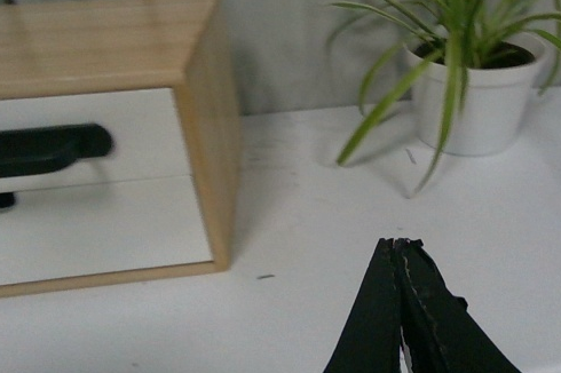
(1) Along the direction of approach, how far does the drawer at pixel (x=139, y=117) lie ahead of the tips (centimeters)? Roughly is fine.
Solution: Roughly 24 cm.
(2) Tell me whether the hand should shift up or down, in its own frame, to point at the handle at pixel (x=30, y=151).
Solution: For pointing at the handle at pixel (x=30, y=151), the required vertical shift in the tool frame is down.
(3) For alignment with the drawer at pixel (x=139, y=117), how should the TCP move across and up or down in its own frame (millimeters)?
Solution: Move 161 mm to the left and 87 mm down.
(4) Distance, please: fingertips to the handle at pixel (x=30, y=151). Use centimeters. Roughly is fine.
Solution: About 32 cm from the handle at pixel (x=30, y=151).
